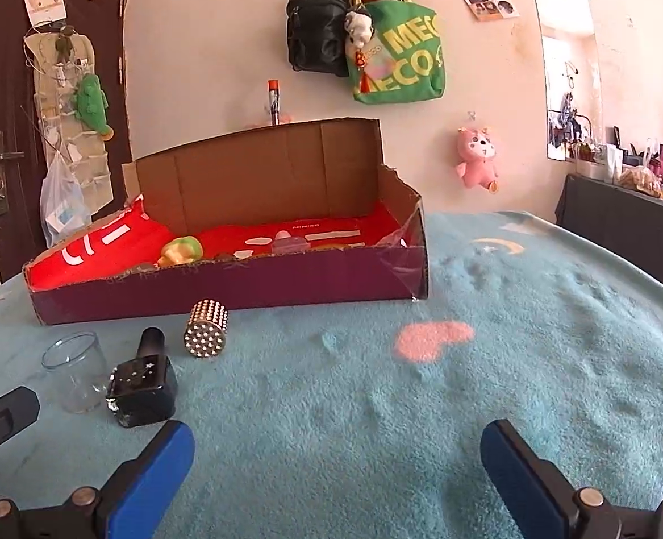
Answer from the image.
### Which object lies further away from the lens, the spot at (619, 223) or the spot at (326, 531)?
The spot at (619, 223)

### what depth is the spot at (470, 207) at
I need it in inches.
50.8 in

### I'd like the distance from the camera to the spot at (133, 385). I need it in inches.
5.5 in

### Of the spot at (125, 448) and the spot at (393, 146), which has the smaller depth?
The spot at (125, 448)

### Please report the distance between the lens and the spot at (603, 178). I need it in inches.
41.6 in

### what's the real distance the spot at (326, 531) to the spot at (393, 146)
I need it in inches.
51.3 in

